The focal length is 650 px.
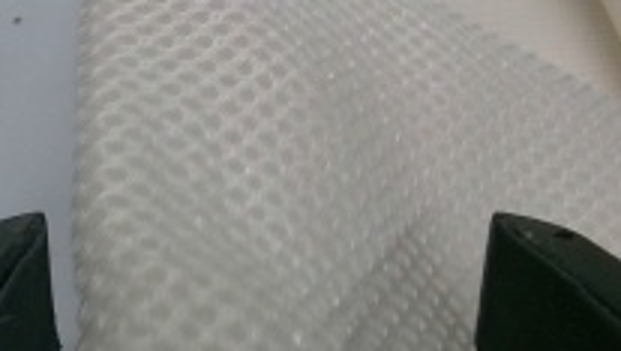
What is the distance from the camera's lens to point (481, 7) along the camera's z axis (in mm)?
259

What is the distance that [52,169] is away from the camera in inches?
6.04

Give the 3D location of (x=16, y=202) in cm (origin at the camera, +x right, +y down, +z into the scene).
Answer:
(-6.9, 0.6, 14.5)

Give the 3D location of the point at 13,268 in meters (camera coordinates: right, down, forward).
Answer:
(-0.038, 0.012, 0.079)

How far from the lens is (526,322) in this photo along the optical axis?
0.10 metres

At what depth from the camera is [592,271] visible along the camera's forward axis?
0.290 ft

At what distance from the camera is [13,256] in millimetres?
81

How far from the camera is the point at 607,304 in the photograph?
0.08 meters

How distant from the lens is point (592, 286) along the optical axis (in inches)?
3.33

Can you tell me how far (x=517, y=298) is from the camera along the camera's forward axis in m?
0.10
